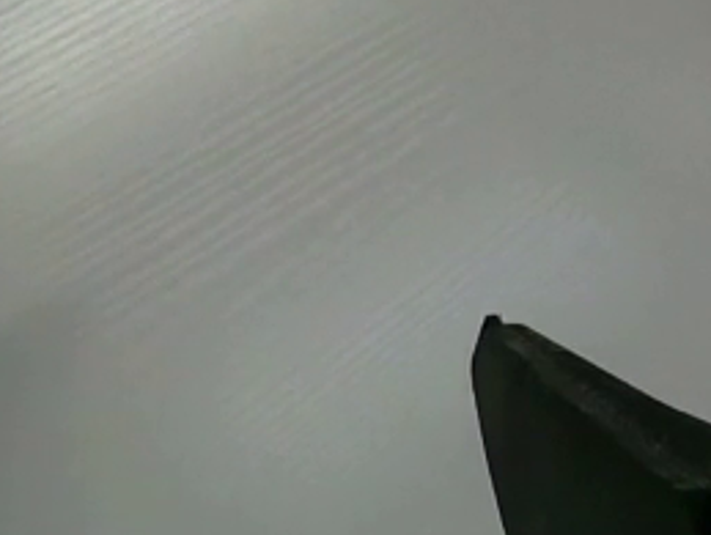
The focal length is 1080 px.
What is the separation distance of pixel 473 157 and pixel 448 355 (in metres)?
0.063

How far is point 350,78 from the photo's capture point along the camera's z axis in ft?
1.057

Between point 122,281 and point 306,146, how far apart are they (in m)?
0.068

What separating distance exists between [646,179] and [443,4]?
9.7cm

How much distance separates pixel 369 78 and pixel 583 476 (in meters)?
0.227

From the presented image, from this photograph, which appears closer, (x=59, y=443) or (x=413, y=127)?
(x=59, y=443)

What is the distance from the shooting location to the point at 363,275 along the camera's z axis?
33.1 centimetres

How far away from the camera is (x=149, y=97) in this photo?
0.294 m

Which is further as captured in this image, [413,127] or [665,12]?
[665,12]

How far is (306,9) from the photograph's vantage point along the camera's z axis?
313 millimetres

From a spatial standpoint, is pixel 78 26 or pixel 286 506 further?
pixel 286 506

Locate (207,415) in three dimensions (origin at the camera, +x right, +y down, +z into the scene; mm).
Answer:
(-44, 43, 312)

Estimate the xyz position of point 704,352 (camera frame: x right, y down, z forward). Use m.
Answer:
(0.120, 0.029, 0.395)

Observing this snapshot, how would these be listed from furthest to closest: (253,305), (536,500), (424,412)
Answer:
(424,412) → (253,305) → (536,500)

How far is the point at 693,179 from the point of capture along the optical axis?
0.386 metres

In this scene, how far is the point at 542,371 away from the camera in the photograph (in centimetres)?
12.7

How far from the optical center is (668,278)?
0.385 meters

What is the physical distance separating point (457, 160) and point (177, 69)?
0.312 ft

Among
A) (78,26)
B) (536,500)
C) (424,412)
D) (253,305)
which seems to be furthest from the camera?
(424,412)

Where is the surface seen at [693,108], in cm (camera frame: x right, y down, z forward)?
(11.4, -5.5, 38.3)

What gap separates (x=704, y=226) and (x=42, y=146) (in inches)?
9.10

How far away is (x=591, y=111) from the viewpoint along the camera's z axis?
364 mm

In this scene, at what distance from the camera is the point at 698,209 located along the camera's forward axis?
388 mm
